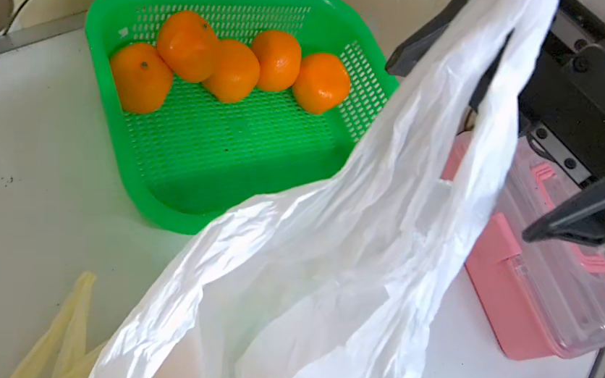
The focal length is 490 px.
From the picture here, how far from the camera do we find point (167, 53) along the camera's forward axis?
0.502 metres

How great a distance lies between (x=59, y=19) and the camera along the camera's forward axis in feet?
1.744

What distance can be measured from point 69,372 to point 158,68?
0.953ft

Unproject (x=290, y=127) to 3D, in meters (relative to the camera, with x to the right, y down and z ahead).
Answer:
(-0.020, -0.077, 0.640)

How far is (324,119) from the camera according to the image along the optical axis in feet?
2.215

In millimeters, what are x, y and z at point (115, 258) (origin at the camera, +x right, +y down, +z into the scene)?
(-185, 63, 459)

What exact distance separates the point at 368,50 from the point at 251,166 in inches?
8.39

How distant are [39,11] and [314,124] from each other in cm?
37.3

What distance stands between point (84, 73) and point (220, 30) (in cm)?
17.3

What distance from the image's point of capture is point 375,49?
63.7 centimetres

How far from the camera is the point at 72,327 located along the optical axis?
414 mm

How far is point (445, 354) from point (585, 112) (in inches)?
16.39

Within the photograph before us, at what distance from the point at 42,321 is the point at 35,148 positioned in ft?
0.529

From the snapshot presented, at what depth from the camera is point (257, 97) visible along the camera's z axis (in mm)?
630

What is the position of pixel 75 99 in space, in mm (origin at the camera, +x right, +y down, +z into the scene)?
(-254, -93, 500)

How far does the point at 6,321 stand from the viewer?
15.32 inches

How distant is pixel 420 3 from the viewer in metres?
0.769

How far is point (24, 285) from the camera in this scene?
40.6 cm
